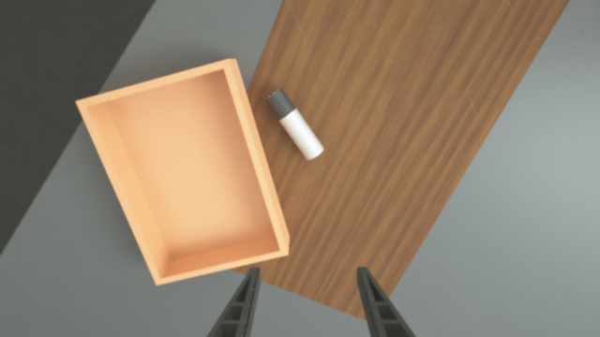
Where along the depth axis is the spot at pixel column 169, row 22, counting from the camera, in centimeters?
Around 30.2 cm.
what is the distance from camera to the spot at pixel column 474, row 265 minus the distance to the spot at pixel column 211, row 27
Use centimeters.
Around 6.6 cm.
The battery located at column 294, row 124: less than 50 cm from camera? (yes/no)
Yes.
What depth would a depth sensor at the camera report for the tray located at column 189, row 171, in centimeters?
Around 33.7 cm.
depth from camera for the spot at pixel column 103, row 51
Use centimeters.
Around 113.4 cm.
how far away is the tray located at column 189, row 171 from the battery located at column 294, row 124
Use centimeters.
Around 11.0 cm.
Distance of the spot at pixel column 279, row 276 from the lens, in centimeters?
Around 37.3 cm.
